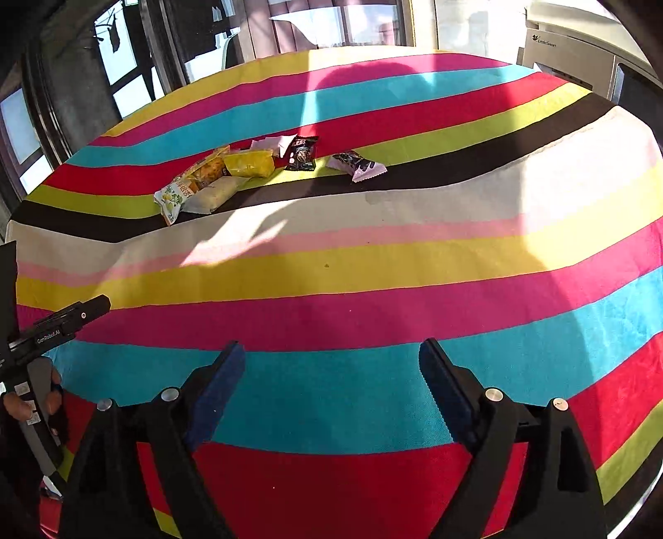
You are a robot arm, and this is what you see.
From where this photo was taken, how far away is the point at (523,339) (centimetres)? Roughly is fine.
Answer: roughly 14 cm
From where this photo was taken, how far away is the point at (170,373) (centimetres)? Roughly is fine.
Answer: roughly 15 cm
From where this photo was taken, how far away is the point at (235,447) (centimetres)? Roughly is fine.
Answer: roughly 12 cm
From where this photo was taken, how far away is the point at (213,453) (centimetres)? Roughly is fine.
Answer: roughly 12 cm
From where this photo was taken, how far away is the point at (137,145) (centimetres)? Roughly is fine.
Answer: roughly 34 cm
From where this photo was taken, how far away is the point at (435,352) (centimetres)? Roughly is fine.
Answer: roughly 9 cm
